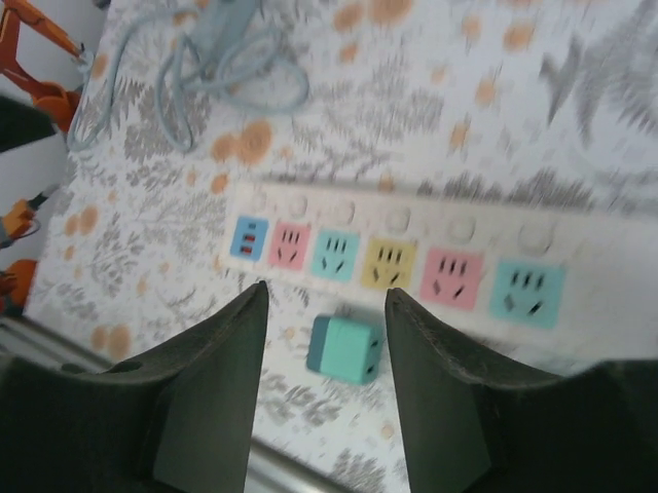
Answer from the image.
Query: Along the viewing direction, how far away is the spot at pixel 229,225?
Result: Approx. 34.7 cm
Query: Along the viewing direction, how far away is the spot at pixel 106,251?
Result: Approx. 49.1 cm
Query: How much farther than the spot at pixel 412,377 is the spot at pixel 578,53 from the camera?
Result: Approx. 15.6 cm
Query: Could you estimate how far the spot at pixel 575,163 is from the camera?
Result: Approx. 24.7 cm
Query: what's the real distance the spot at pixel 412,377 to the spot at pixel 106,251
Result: Approx. 48.9 cm
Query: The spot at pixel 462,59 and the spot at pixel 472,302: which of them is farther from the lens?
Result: The spot at pixel 462,59
